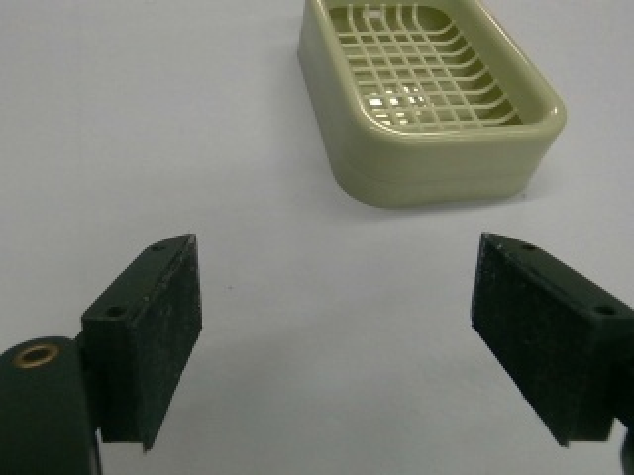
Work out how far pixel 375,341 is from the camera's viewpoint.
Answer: 5.4 in
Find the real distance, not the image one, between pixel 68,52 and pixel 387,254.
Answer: 7.4 in
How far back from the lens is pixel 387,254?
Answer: 6.2 in
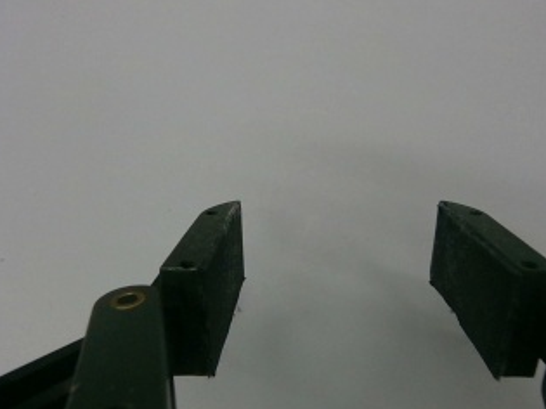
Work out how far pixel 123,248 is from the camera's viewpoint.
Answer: 5.4 in
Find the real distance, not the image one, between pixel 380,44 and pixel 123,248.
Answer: 6.2 in
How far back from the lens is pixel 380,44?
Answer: 7.6 in
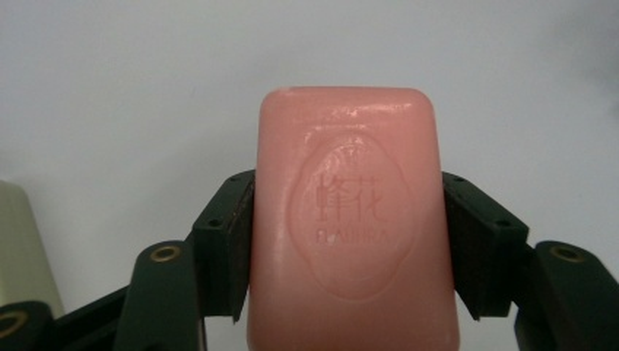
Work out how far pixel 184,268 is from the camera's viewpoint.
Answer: 2.4 in
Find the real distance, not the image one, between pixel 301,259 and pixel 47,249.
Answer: 6.8 in
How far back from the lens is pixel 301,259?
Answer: 3.0 in
